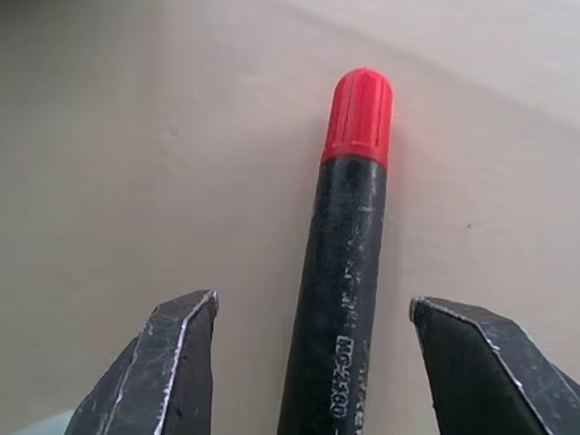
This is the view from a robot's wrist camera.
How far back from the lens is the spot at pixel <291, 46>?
16.6 cm
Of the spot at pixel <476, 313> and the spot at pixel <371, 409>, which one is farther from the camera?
the spot at pixel <371, 409>
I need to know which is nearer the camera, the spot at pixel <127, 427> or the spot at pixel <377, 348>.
the spot at pixel <127, 427>
